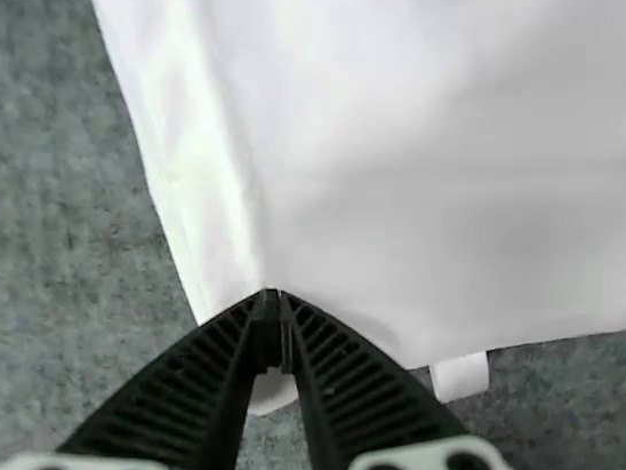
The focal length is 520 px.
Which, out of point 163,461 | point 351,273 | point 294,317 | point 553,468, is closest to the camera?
point 163,461

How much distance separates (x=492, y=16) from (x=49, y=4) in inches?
3.84

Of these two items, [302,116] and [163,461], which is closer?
[163,461]

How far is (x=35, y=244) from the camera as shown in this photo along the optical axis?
0.134m

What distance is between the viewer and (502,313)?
5.52 inches

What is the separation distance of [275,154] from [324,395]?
2.30 inches

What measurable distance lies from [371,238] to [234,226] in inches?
1.35

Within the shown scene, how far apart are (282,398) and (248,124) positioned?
2.65 inches

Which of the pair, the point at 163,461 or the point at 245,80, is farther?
the point at 245,80

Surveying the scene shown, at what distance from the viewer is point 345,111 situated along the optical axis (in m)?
0.120

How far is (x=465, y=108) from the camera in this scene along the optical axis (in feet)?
0.394

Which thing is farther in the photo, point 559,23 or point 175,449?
point 559,23

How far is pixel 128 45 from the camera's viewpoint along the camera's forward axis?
11.6cm

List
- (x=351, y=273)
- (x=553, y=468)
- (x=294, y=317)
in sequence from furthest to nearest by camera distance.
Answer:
(x=553, y=468) → (x=351, y=273) → (x=294, y=317)

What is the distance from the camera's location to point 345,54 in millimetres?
116

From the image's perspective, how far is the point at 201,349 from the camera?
104 millimetres

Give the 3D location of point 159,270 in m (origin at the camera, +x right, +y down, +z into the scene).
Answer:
(-0.041, 0.009, 0.136)

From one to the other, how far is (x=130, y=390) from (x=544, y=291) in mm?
105

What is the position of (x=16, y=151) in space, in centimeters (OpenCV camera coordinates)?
(-7.2, -2.0, 12.4)

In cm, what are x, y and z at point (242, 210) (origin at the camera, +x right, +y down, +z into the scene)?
(-1.7, -0.6, 12.7)

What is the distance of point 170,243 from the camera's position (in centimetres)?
13.4

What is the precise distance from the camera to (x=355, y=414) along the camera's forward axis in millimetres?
86
